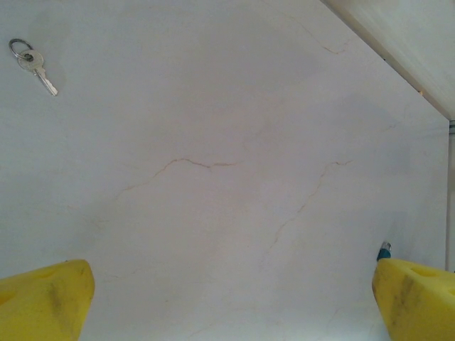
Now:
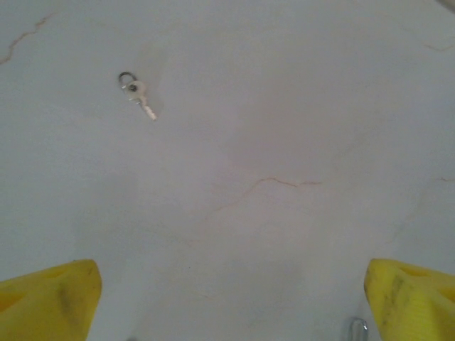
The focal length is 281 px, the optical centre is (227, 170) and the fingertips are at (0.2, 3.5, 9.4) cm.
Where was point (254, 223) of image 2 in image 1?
[167, 203]
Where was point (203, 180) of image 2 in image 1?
[112, 159]
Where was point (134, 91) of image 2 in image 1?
[29, 62]
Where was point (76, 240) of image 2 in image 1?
out of view
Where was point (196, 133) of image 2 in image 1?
[104, 111]
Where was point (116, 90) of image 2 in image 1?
[8, 59]
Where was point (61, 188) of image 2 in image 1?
out of view
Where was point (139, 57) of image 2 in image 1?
[35, 24]
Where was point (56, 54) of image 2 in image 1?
out of view
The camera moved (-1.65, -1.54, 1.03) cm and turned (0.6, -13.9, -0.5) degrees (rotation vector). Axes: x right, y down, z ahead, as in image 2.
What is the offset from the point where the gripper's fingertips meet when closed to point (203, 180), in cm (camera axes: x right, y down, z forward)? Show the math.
Match in image 1: (112, 159)
Lens distortion: small
Corrected for the turn = (112, 159) rotated by (-0.6, 13.9, 0.5) degrees = (186, 162)
Parallax in y = 162 − 180 = -18 px
Pixels from centre = 162 − 170 = -8 px
Depth = (focal length × move down − pixels from centre × move ahead) ÷ parallax = (281 × (-1.54) − (-8) × 1.03) ÷ (-18) = (-432.74 − (-8.24)) ÷ (-18) = -424.5 ÷ (-18) = 23.6 cm
Right of the camera = (x − centre x) × depth ÷ focal length = (203 − 227) × 23.6 ÷ 281 = -2.0 cm
Down from the camera = (y − centre y) × depth ÷ focal length = (180 − 170) × 23.6 ÷ 281 = 0.8 cm
Offset = (right, down, depth) − fingertips = (-2.0, 0.8, 23.6) − (0.2, 3.5, 9.4) = (-2.2, -2.7, 14.2) cm
Would closing now pinch that exact spot? no
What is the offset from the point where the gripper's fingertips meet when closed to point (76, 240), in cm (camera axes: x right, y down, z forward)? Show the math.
Match in image 1: out of view, so can't triangulate
Depth ≈ 19.9 cm
Right of the camera ≈ -10.9 cm
Down from the camera ≈ 5.1 cm
Offset = (right, down, depth) − fingertips = (-10.9, 5.1, 19.9) − (0.2, 3.5, 9.4) = (-11.1, 1.6, 10.5) cm
Would closing now pinch that exact spot? no
